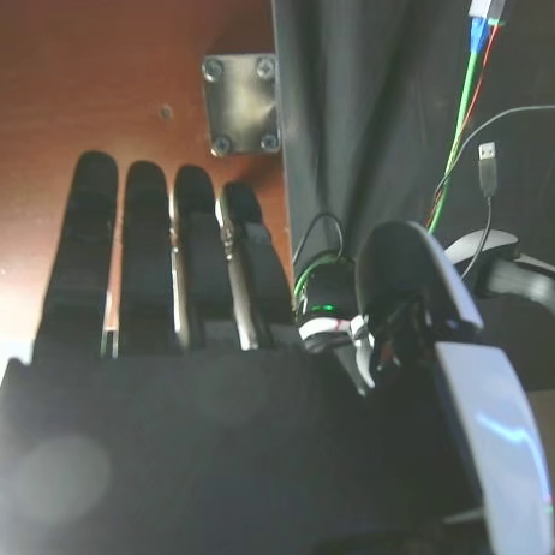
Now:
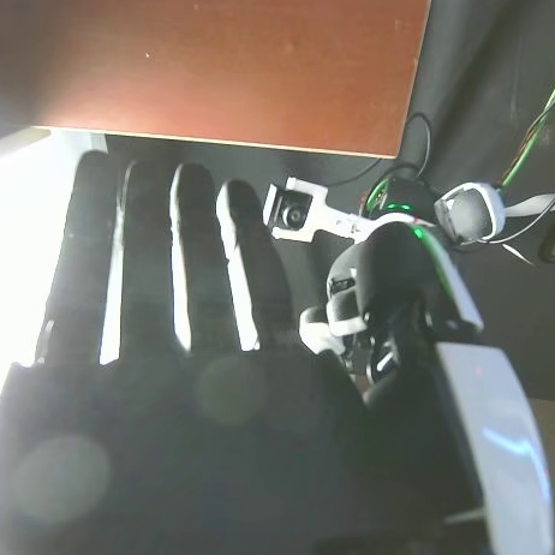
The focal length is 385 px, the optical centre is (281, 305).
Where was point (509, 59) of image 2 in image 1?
[410, 100]
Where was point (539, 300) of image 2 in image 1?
[493, 307]
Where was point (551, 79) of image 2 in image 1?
[454, 110]
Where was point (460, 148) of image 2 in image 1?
[383, 187]
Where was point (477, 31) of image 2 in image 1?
[373, 81]
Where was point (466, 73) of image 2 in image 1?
[372, 120]
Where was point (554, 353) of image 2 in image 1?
[518, 350]
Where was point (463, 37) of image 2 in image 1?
[361, 89]
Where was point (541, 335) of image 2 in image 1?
[502, 337]
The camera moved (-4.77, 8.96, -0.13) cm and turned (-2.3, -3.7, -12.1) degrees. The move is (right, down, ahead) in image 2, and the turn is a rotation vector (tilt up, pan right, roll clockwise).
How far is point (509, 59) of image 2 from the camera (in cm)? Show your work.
In image 1: (410, 100)
Lens distortion: too large to triangulate
Depth by eye: about 58.4 cm
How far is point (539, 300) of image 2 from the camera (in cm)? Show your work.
In image 1: (493, 307)
Lens distortion: too large to triangulate
Depth by eye: about 85.3 cm
